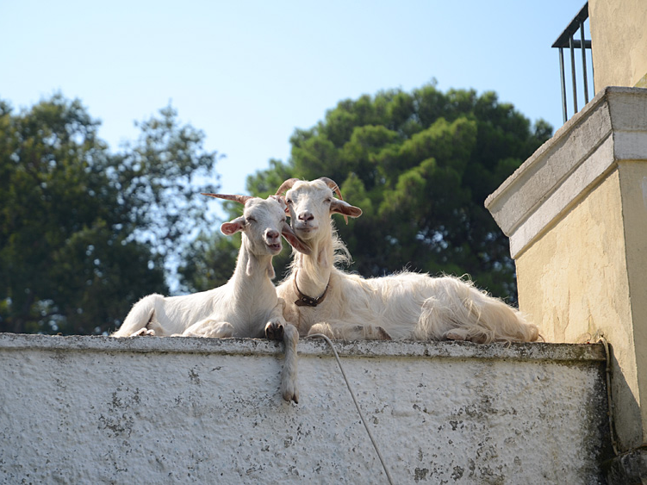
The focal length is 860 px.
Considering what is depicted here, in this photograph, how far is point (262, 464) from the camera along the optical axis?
4530 mm

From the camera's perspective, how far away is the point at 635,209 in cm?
504

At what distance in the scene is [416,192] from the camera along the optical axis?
18512mm

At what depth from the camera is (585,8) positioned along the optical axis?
6.46 meters

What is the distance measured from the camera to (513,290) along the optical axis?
17.0 m

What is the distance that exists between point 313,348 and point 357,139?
16.0 meters

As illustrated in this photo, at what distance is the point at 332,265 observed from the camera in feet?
21.8

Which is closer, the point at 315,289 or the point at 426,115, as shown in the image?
the point at 315,289

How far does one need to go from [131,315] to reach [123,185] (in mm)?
17504

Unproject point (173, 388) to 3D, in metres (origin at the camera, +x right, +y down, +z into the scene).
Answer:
(-0.81, 0.78, 4.60)

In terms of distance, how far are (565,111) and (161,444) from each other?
412 cm

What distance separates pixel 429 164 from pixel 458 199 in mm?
994

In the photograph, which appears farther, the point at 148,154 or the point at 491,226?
the point at 148,154

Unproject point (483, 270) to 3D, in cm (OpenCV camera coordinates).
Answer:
(339, 58, 1818)

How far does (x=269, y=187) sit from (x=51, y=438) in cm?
1566

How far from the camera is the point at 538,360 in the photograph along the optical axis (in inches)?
199

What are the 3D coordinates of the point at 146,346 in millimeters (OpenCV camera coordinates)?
(-962, 565, 4627)

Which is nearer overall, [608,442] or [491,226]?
[608,442]

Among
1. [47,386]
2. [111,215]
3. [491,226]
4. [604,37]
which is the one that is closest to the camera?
[47,386]

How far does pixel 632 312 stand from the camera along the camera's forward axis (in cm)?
488

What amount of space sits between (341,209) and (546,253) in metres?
1.51

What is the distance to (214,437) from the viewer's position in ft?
14.9

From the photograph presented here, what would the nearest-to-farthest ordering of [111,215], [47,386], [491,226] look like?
1. [47,386]
2. [491,226]
3. [111,215]
